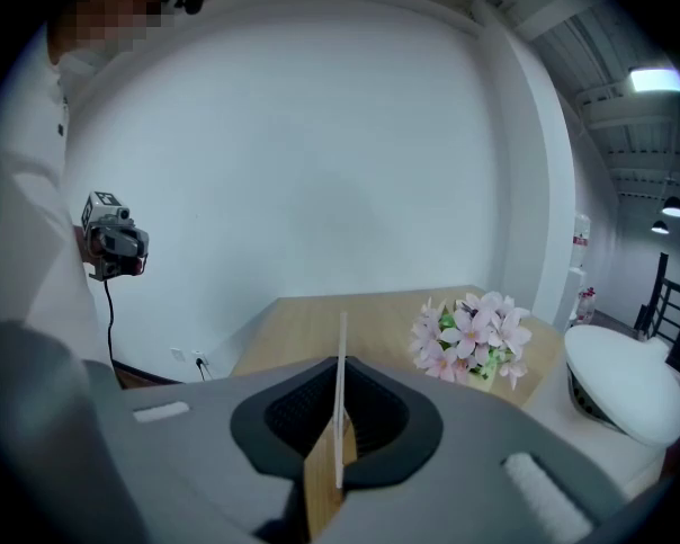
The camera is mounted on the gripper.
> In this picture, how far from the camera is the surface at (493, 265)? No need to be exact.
735 millimeters
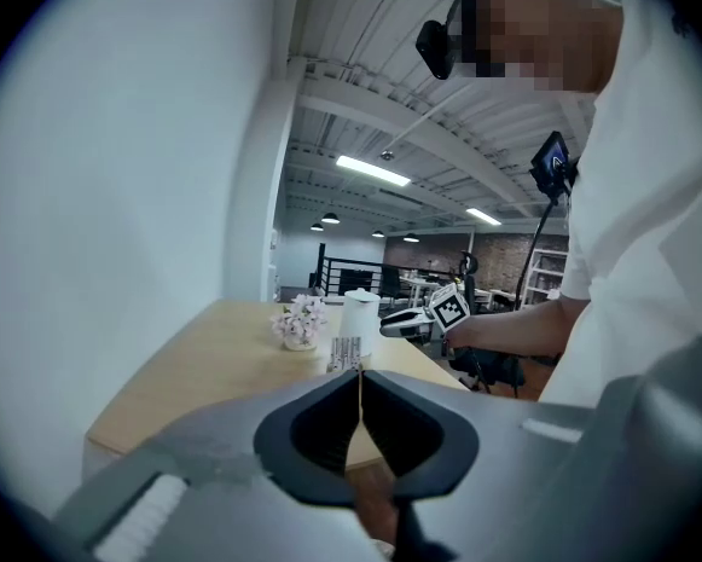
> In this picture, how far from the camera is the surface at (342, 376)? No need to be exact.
96 millimeters
